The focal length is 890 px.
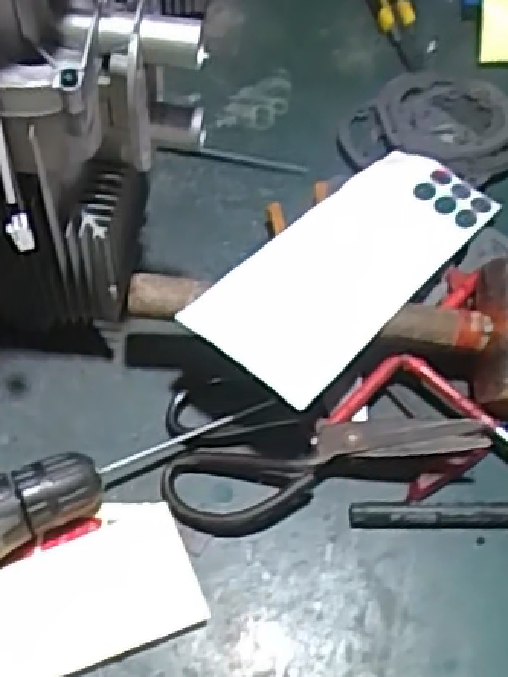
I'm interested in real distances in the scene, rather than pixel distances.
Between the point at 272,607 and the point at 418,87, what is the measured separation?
43.8 cm

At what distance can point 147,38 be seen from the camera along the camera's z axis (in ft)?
1.47

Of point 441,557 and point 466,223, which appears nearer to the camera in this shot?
point 441,557

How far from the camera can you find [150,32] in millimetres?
445

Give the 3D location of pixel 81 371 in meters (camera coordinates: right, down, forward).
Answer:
(-0.116, 0.023, 0.597)

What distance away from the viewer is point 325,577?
53.1cm

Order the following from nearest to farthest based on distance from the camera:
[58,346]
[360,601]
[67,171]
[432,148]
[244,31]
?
[67,171] → [360,601] → [58,346] → [432,148] → [244,31]

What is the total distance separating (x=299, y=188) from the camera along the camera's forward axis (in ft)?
2.25

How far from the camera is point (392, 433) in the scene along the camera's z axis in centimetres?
54.1

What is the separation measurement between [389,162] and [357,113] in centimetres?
6.6

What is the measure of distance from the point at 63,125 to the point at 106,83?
0.04 m

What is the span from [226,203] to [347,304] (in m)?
0.14

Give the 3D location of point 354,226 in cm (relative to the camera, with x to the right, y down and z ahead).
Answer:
(7.0, -7.6, 62.1)

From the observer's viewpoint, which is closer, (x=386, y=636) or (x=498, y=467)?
(x=386, y=636)

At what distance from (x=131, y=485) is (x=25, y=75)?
0.823 feet

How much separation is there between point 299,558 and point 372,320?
0.17 m

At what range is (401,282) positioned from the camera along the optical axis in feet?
2.02

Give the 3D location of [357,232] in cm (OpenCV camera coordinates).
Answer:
(7.1, -7.2, 61.7)

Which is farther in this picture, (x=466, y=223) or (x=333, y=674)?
(x=466, y=223)

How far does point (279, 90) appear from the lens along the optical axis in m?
0.74

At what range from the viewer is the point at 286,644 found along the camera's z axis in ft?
1.67

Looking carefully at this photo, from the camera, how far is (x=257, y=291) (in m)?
0.56

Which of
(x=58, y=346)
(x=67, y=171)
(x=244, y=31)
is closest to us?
(x=67, y=171)
